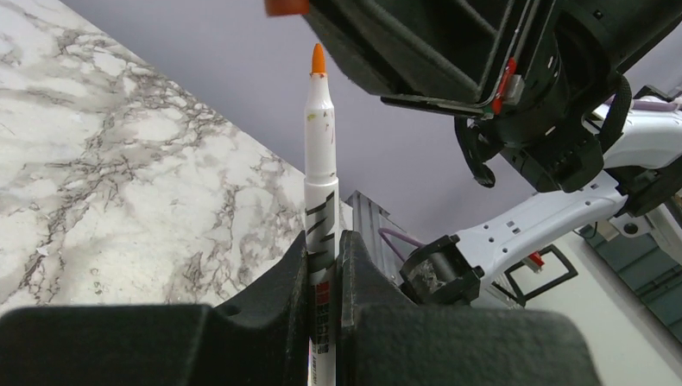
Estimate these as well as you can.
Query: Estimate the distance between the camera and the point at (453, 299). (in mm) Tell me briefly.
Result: Somewhere near 410 mm.
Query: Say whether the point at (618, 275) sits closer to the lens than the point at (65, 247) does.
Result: nope
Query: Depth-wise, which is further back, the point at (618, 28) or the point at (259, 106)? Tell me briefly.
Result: The point at (259, 106) sits farther back.
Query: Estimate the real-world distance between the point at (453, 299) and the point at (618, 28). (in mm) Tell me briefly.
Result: Around 301 mm, point to point.
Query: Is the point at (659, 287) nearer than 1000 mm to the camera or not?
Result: nope
